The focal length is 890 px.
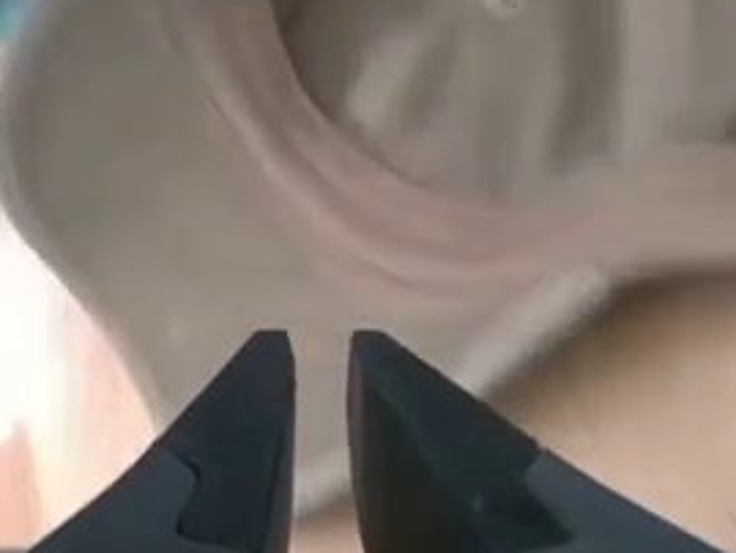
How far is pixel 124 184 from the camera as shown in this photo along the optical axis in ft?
0.839

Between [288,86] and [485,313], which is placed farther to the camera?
[288,86]

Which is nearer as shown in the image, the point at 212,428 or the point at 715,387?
the point at 212,428

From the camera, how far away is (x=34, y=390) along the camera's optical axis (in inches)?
12.09

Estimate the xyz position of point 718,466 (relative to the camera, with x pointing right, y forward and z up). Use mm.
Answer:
(67, 184, -36)

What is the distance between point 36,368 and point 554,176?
7.76 inches

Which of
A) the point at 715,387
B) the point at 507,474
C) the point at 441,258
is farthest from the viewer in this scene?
the point at 441,258

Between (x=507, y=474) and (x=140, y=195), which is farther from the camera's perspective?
(x=140, y=195)

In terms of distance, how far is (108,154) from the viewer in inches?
9.89

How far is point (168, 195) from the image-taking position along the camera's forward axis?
0.257 m

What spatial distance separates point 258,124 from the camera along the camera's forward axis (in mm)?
248

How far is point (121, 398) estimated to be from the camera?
0.281 metres

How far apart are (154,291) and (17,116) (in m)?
0.066

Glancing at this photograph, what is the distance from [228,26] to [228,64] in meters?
0.010

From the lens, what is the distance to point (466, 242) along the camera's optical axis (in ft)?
0.719

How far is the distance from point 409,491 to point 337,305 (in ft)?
0.504

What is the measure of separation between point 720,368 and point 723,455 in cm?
1.7

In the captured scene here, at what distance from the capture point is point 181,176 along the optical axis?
0.255m

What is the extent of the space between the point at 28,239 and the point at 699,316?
0.186 meters

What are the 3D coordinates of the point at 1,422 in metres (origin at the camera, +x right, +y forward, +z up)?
(-0.135, 0.314, -0.054)

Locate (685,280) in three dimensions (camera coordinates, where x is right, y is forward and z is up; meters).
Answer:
(0.065, 0.195, 0.000)

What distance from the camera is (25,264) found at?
329mm

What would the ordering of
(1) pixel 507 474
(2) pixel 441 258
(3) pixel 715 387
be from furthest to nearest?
1. (2) pixel 441 258
2. (3) pixel 715 387
3. (1) pixel 507 474
